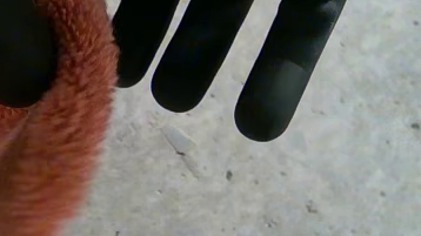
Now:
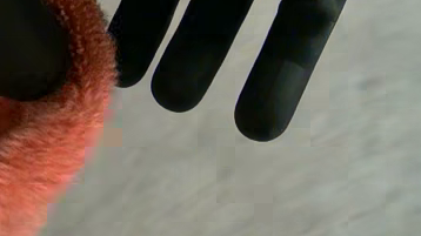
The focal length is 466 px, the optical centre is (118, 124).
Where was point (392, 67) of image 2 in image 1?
[409, 125]
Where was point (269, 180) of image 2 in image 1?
out of view
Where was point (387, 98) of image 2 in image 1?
[415, 156]
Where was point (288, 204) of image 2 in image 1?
out of view
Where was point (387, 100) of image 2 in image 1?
[416, 158]
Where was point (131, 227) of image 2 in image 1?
out of view
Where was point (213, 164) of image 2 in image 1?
out of view
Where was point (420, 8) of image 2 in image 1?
[415, 63]
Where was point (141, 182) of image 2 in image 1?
out of view
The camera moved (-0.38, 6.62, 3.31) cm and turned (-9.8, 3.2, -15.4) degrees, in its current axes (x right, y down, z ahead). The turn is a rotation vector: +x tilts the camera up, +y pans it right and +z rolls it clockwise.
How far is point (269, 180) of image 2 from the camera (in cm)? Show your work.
In image 1: out of view, so can't triangulate
Depth by eye ≈ 52.9 cm
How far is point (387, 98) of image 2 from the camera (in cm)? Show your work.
In image 1: (415, 156)
Lens distortion: too large to triangulate
Depth by eye ≈ 56.7 cm
